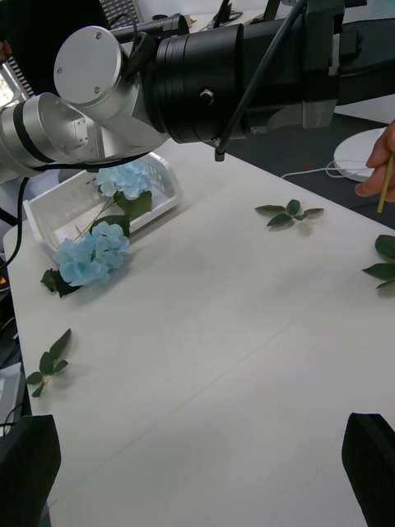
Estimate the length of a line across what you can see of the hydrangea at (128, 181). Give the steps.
Physical size ≈ 12.2 cm
Edges: (100, 188), (148, 177)
Size in the image = √((148 - 100)² + (188 - 177)²) = 49 px
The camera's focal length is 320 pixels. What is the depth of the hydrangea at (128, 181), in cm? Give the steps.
Depth = focal length · physical size / size in the image = 320 · 12.2 / 49 = 79.7 cm
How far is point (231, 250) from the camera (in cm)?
69.5
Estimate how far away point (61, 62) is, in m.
0.269
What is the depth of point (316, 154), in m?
2.166
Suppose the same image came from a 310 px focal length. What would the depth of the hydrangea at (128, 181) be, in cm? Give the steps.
Depth = focal length · physical size / size in the image = 310 · 12.2 / 49 = 77.2 cm
